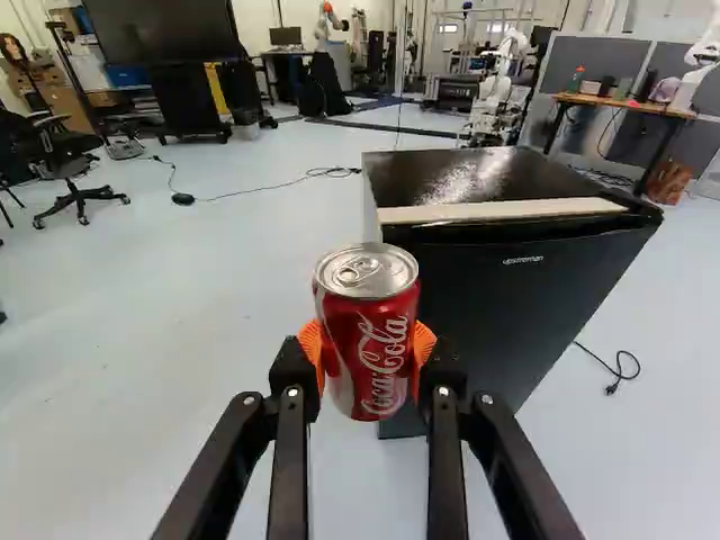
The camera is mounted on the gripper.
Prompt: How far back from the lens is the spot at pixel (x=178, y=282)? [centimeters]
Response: 148 cm

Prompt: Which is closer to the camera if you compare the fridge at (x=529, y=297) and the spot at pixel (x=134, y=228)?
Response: the fridge at (x=529, y=297)

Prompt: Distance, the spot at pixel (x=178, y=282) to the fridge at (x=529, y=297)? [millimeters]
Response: 1674 mm

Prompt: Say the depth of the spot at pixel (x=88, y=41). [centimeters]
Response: 323 cm

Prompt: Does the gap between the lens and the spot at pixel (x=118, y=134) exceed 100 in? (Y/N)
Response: Y

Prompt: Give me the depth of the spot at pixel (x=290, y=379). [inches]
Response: 5 in

